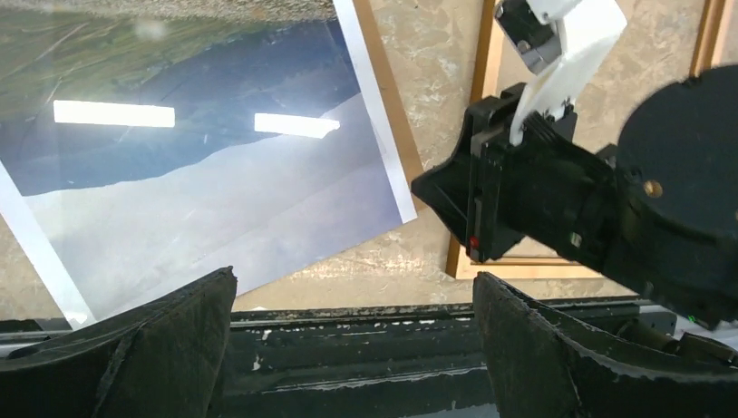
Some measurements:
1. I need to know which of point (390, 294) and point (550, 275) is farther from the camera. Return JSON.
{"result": "point (550, 275)"}
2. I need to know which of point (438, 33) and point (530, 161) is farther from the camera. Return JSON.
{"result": "point (438, 33)"}
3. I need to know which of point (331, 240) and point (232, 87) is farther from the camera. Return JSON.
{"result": "point (331, 240)"}
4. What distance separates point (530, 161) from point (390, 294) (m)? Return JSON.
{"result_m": 0.228}
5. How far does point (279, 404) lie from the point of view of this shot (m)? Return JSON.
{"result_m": 0.372}
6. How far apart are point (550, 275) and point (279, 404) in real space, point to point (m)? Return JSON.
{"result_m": 0.332}
